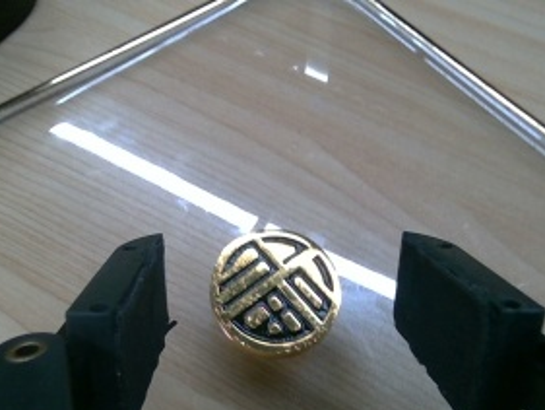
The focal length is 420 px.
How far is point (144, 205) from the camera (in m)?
0.148
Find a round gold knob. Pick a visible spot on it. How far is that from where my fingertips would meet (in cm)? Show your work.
Where the fingertips would meet: pixel (278, 257), depth ≈ 11.2 cm
Round gold knob: pixel (276, 284), depth ≈ 11.0 cm
Forward = object depth - fingertip depth = 11.0 - 11.2 = -0.2 cm
Right of the fingertips ≈ -0.1 cm
Down from the fingertips ≈ 0.7 cm
Total distance = √(forward² + right² + down²) = √((-0.2)² + (-0.1)² + 0.7²) = 0.7 cm
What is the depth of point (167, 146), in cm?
15.9
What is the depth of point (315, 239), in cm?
14.4
